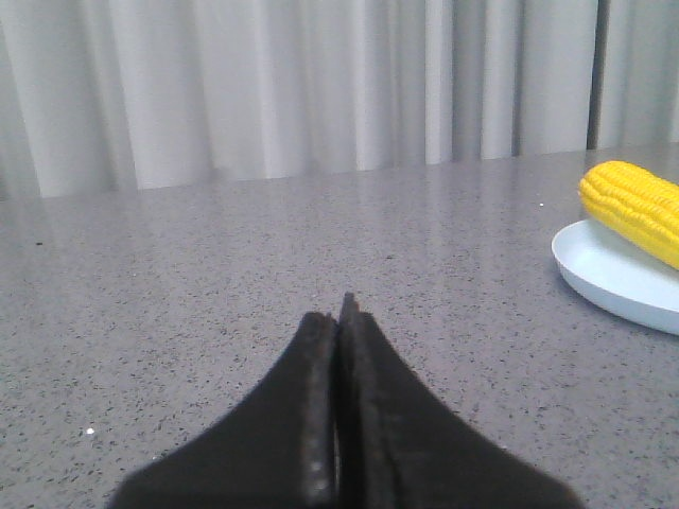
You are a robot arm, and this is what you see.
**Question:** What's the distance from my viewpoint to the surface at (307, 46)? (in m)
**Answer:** Close to 0.721 m.

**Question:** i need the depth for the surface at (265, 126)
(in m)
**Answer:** Depth: 0.725 m.

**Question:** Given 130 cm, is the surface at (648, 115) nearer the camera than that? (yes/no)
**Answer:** yes

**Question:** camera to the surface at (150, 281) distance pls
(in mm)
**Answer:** 424 mm, roughly.

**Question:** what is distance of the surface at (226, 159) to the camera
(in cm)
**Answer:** 75.6 cm from the camera.

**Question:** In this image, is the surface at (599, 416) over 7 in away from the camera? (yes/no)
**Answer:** yes

